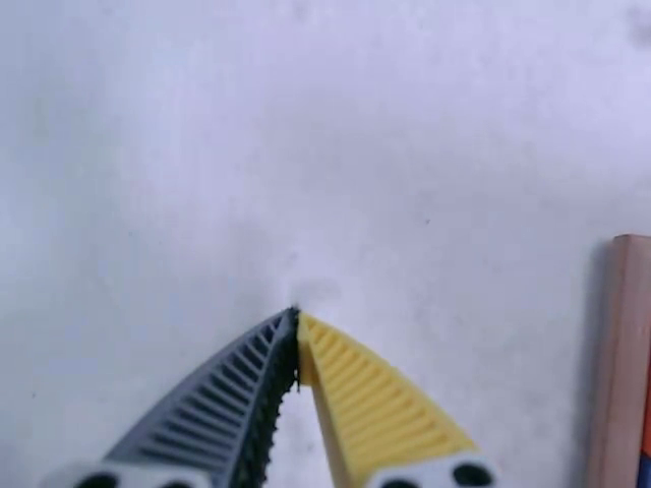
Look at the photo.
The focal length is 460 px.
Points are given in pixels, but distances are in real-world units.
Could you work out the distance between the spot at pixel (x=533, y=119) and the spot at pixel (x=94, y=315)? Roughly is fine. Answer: ~17 centimetres
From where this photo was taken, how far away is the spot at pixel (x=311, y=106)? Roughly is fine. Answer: ~16 centimetres
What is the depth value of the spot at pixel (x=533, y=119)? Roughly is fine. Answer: ~16 centimetres
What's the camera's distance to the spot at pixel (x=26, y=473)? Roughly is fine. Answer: ~16 centimetres
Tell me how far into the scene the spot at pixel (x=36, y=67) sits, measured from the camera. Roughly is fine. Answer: ~18 centimetres
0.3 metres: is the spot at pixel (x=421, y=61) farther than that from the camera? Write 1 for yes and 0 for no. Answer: 0
